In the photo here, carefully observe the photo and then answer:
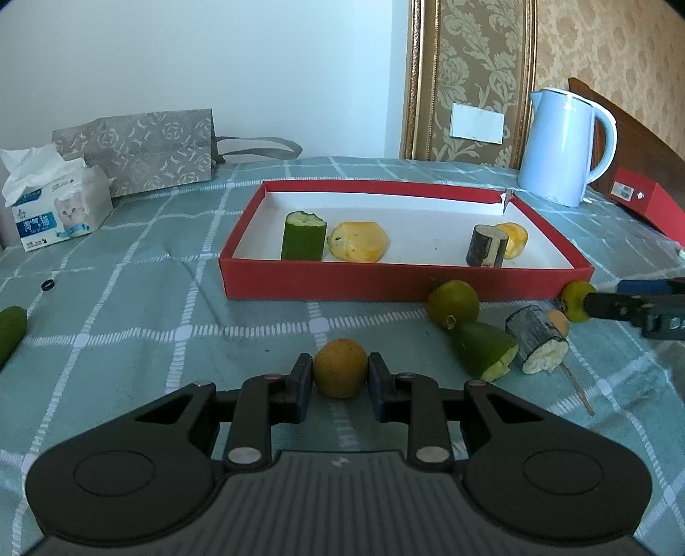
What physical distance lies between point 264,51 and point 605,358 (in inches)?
32.52

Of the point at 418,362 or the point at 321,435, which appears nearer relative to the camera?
the point at 321,435

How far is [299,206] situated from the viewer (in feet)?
1.217

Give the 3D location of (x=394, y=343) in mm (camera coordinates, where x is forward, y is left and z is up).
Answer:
(198, -34, -37)

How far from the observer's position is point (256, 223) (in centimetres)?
30.7

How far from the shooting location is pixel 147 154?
40.1cm

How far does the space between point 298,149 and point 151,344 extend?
0.518 metres

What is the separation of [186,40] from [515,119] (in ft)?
2.903

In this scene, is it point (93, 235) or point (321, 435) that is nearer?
point (321, 435)

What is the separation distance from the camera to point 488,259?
263 mm

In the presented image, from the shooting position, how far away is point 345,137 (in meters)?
0.758

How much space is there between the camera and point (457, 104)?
675 mm

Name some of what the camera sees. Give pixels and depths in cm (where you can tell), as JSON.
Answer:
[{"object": "tissue box", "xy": [56, 210]}, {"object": "grey paper bag", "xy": [141, 154], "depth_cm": 39.8}, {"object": "dark cylinder", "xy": [488, 246], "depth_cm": 25.8}, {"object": "small round orange-brown fruit", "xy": [341, 368], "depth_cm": 13.8}, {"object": "red box", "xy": [642, 201]}, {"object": "small black ring", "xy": [48, 285]}]

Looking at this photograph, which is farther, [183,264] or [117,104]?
[117,104]

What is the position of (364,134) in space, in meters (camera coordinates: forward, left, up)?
(0.762, -0.062, 0.390)

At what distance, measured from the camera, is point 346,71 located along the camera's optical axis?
0.662 m

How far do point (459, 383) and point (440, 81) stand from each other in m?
0.740

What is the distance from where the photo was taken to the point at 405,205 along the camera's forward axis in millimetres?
378
